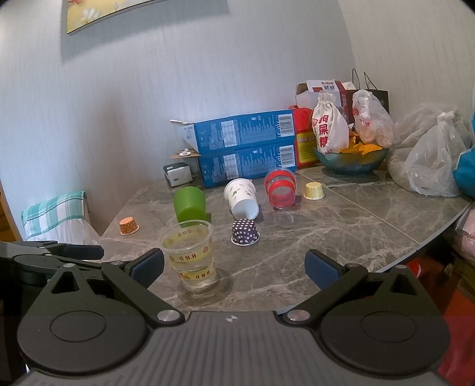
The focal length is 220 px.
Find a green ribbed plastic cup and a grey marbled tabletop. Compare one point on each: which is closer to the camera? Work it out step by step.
Green ribbed plastic cup: at (190, 204), depth ≈ 42.1 cm
Grey marbled tabletop: at (327, 235), depth ≈ 33.5 cm
Depths: 33.5 < 42.1
Closer to the camera: grey marbled tabletop
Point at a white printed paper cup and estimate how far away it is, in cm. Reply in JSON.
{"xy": [242, 199], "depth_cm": 41.1}
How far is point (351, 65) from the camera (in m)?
0.870
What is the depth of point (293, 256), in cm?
30.6
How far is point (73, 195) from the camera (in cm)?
77.5
